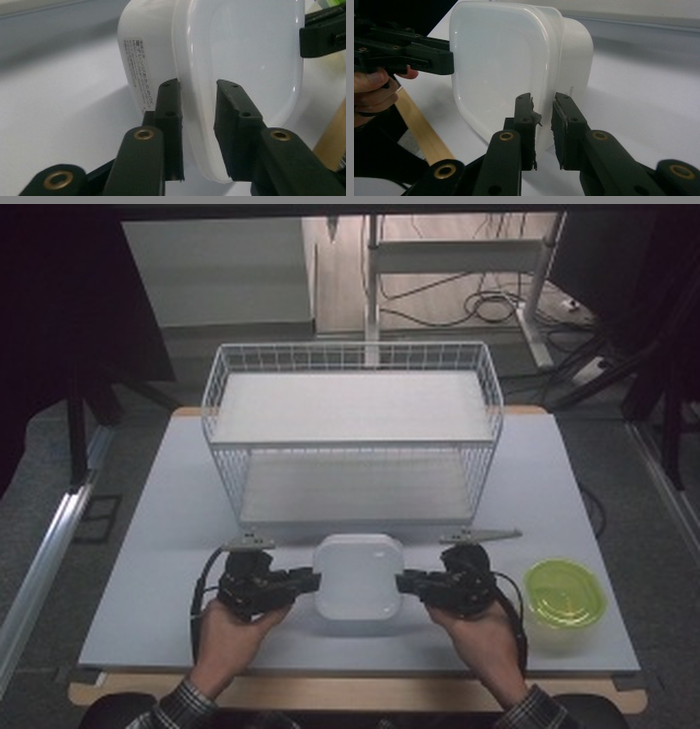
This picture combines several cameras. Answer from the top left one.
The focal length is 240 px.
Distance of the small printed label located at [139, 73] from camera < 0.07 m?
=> no
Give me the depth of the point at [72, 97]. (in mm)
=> 169
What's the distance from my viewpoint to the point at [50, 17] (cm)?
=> 19.5
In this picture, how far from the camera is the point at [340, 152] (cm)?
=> 26.1
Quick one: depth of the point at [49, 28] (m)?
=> 0.189
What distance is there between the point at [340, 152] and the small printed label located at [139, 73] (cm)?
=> 25.2
